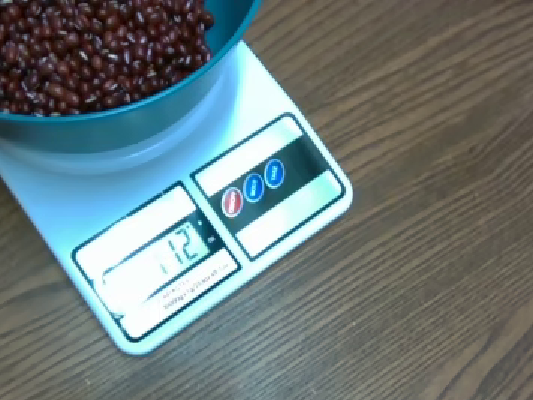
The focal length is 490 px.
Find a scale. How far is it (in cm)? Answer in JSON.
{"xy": [171, 214], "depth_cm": 25.0}
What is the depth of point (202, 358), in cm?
25.4
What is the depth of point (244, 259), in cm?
25.2
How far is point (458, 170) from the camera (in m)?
0.291
